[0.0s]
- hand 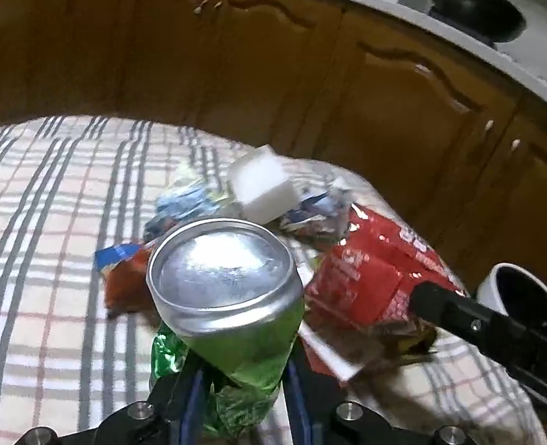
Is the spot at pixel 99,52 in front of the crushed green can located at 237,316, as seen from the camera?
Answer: no
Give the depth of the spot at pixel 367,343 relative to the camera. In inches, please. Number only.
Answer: 7.9
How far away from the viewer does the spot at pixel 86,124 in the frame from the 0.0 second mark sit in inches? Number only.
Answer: 19.2
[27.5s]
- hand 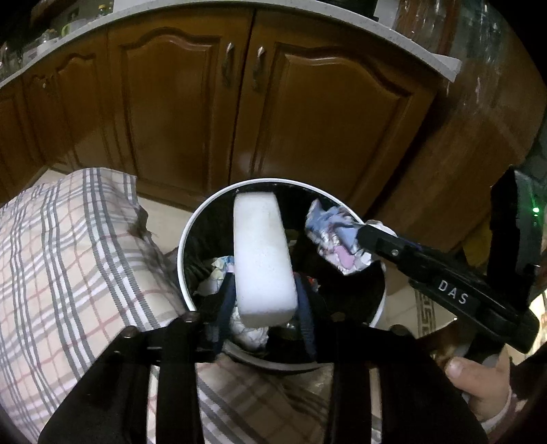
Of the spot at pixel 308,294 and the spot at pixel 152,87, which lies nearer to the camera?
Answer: spot at pixel 308,294
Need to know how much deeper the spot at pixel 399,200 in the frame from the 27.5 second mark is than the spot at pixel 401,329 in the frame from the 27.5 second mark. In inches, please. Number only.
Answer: 19.3
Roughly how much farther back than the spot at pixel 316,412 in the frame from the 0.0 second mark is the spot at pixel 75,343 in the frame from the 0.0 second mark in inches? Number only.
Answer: 3.4
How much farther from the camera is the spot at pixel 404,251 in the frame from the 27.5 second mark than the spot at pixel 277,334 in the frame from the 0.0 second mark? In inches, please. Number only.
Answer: 1.0
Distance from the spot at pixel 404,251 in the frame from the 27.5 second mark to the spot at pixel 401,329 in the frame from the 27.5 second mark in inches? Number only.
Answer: 3.0
